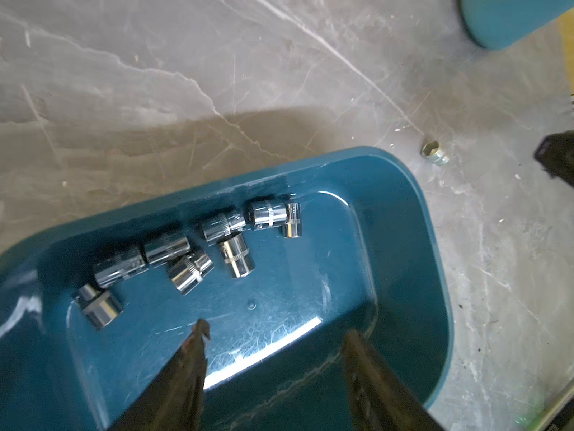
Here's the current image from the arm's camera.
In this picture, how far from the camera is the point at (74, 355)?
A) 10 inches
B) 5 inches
B

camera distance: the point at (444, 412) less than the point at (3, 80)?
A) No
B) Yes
A

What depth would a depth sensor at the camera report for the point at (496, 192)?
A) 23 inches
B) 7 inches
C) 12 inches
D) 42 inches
C

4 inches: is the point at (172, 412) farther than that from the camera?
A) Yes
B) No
B

